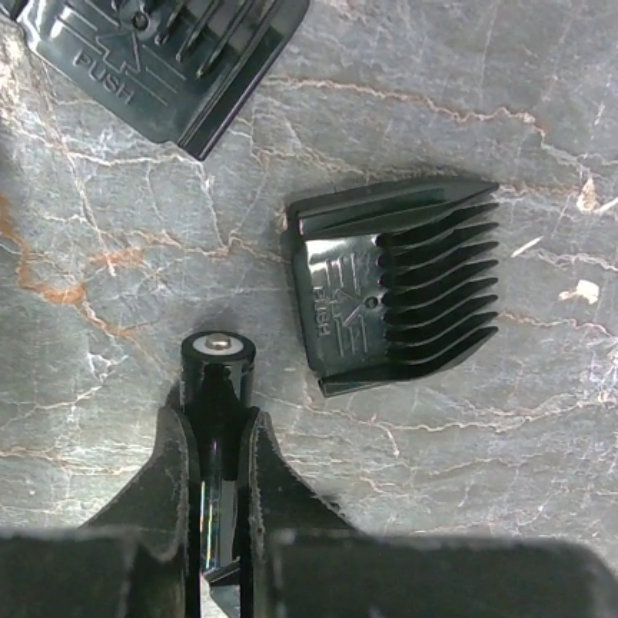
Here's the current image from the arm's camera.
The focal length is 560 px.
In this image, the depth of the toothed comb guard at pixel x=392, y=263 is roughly 126 mm.
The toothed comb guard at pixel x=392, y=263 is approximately 49 mm in width.
